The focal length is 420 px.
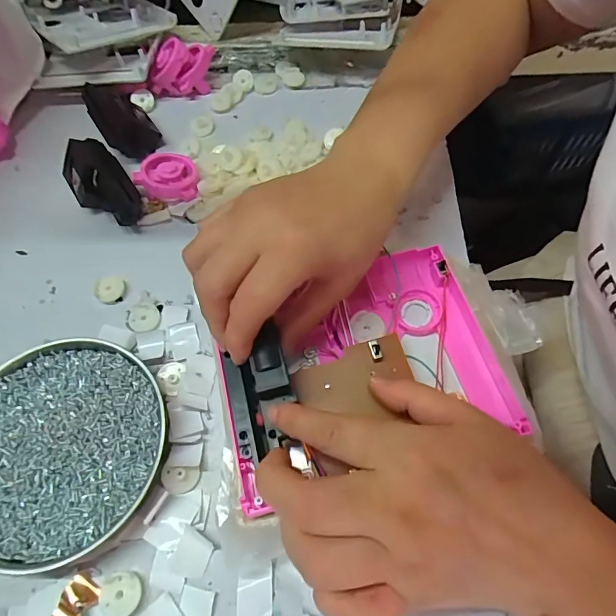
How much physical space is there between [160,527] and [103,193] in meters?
0.266

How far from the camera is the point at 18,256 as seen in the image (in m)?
0.355

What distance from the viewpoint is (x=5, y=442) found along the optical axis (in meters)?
0.263

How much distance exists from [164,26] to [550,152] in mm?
809

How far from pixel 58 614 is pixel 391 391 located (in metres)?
0.226

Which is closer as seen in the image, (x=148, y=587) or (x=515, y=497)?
(x=515, y=497)

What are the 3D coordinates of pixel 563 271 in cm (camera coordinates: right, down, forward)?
(22.2, -3.1, 36.3)

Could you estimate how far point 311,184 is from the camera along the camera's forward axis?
221mm

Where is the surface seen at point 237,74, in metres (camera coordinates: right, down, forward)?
(-0.074, -0.246, 0.441)

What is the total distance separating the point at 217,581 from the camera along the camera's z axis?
0.798 ft

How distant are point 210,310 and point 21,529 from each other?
0.577ft

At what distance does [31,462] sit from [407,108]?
1.054 ft

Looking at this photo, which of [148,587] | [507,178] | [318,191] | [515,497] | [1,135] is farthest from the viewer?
[507,178]

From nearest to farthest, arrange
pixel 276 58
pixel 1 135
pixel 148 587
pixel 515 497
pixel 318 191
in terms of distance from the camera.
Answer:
pixel 515 497, pixel 318 191, pixel 148 587, pixel 1 135, pixel 276 58

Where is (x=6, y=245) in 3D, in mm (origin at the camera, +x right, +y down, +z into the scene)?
(-259, -53, 359)

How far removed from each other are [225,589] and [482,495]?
0.162 metres

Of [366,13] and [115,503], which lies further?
[366,13]

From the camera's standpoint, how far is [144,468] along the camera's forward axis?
0.857 feet

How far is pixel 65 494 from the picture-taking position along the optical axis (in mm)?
259

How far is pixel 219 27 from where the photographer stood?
1.489 ft

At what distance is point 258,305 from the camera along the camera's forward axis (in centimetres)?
21.4

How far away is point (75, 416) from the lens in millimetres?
271

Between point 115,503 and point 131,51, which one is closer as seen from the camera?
point 115,503
